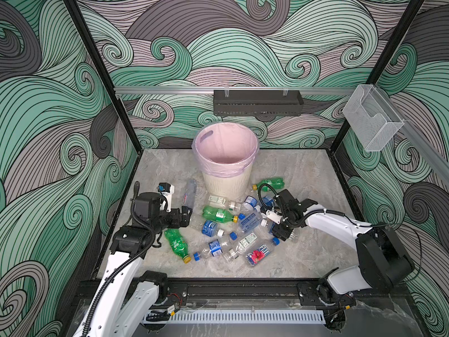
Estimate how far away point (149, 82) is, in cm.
96.0
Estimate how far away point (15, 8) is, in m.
0.543
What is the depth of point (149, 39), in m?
0.818
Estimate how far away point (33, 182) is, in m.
0.594
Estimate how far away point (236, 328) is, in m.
0.693
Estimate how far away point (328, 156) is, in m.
1.206
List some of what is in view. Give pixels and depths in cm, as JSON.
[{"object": "white ribbed waste bin", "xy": [223, 188], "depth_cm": 91.8}]
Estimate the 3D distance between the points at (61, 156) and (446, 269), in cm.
130.0
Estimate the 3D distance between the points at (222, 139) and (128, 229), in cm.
60.5
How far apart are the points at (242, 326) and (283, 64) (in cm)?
102.7
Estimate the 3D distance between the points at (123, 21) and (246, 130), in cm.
63.2
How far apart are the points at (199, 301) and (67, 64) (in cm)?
96.9
